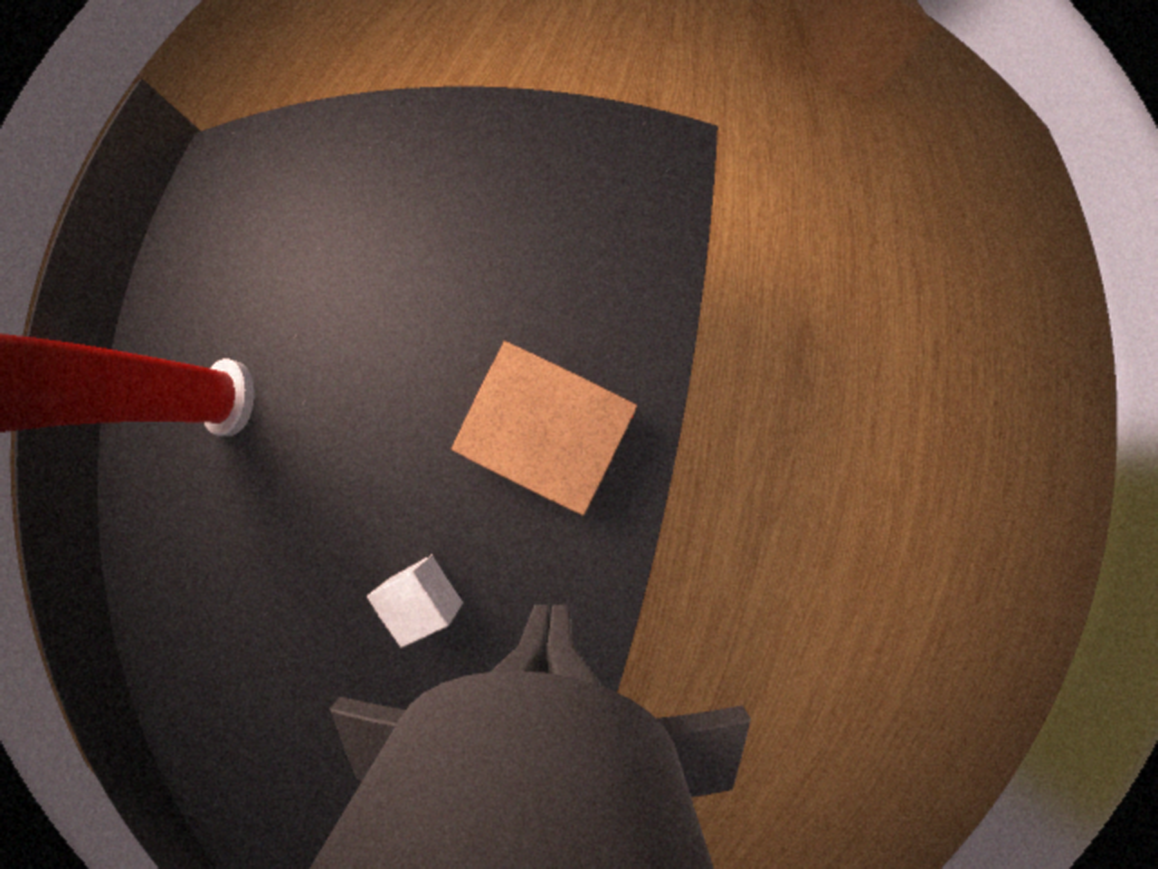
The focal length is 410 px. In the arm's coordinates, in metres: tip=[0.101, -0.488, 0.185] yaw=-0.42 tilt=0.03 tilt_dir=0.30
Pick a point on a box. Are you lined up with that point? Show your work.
Box: at (543, 428)
Where the gripper would land: (560, 513)
Gap right in the picture ≈ -0.011 m
Gap up in the picture ≈ 0.078 m
Picture right, in the arm's axes = (cos(yaw), sin(yaw)) = (cos(-0.42), sin(-0.42)) = (0.913, -0.408)
Picture up, in the arm's axes = (-sin(yaw), cos(yaw)) = (0.408, 0.913)
Move = gap right · picture right + gap up · picture up = -0.011 · (0.913, -0.408) + 0.078 · (0.408, 0.913) = (0.022, 0.076) m
New position = tip + move = (0.101, -0.488) + (0.022, 0.076) = (0.123, -0.412) m
Length of the move = √(0.022² + 0.076²) = 0.079 m
Lined up (within 0.02 m)? 0.079 ≥ 0.02, so no
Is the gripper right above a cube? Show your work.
Cube: at (417, 601)
Where the gripper would land: (560, 513)
Gap right in the picture ≈ -0.126 m
Gap up in the picture ≈ -0.069 m
Picture right, in the arm's axes = (cos(yaw), sin(yaw)) = (cos(-0.42), sin(-0.42)) = (0.913, -0.408)
Picture up, in the arm's axes = (-sin(yaw), cos(yaw)) = (0.408, 0.913)
Move = gap right · picture right + gap up · picture up = -0.126 · (0.913, -0.408) + (-0.069) · (0.408, 0.913) = (-0.143, -0.012) m
New position = tip + move = (0.101, -0.488) + (-0.143, -0.012) = (-0.042, -0.500) m
Length of the move = √((-0.143)² + (-0.012)²) = 0.144 m
Lined up (within 0.02 m)? 0.144 ≥ 0.02, so no
